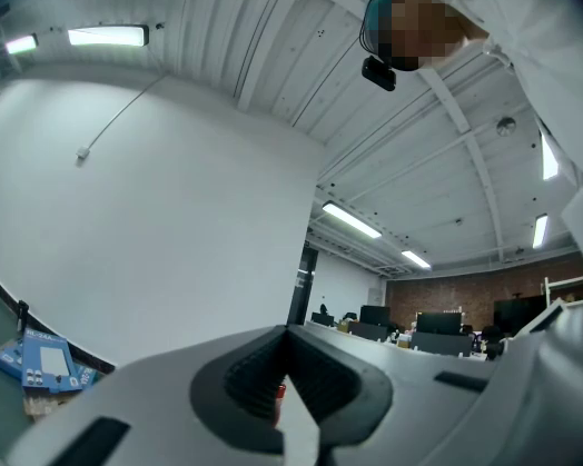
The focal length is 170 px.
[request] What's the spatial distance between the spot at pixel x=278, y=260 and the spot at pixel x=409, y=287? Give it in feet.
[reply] around 16.8ft
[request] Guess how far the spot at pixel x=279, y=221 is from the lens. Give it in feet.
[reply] around 4.3ft
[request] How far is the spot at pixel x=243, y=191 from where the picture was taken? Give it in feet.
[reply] around 4.0ft
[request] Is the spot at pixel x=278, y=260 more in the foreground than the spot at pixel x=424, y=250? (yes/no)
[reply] yes
